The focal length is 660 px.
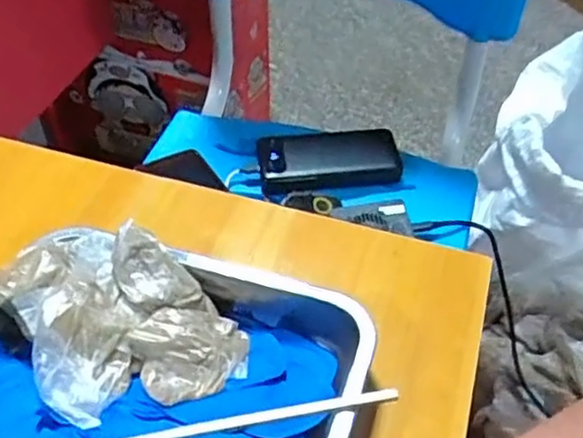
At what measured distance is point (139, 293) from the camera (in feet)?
1.535

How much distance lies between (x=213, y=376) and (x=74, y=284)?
11.7cm

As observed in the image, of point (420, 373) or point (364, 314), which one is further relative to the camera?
point (420, 373)

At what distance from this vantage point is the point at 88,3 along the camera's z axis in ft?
4.075

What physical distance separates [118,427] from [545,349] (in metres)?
0.705

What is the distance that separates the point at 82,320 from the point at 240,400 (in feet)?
0.392

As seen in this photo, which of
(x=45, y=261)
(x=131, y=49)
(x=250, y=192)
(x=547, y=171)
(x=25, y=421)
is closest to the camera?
(x=25, y=421)

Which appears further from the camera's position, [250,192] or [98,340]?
[250,192]

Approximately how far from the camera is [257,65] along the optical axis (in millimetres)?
1425

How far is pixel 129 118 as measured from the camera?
1.365 meters

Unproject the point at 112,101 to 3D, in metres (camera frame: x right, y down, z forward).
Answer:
(-0.368, -0.241, 1.359)

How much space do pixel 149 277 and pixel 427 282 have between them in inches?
8.86

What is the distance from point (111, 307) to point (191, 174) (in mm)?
328

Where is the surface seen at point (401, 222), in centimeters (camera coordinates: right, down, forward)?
(11.5, 0.4, 67.8)

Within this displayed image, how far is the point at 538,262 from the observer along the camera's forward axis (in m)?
1.009

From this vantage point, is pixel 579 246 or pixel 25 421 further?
pixel 579 246

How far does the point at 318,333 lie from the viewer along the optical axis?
18.76 inches

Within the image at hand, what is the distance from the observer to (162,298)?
463 millimetres

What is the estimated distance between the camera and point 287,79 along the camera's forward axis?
6.419 feet

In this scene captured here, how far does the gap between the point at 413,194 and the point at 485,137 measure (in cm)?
127.9

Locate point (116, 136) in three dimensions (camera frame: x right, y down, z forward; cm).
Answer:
(-37.7, -17.9, 142.7)

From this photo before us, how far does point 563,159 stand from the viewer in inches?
44.51

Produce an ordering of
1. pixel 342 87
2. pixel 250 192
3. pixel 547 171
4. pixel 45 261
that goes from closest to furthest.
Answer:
pixel 45 261 → pixel 250 192 → pixel 547 171 → pixel 342 87
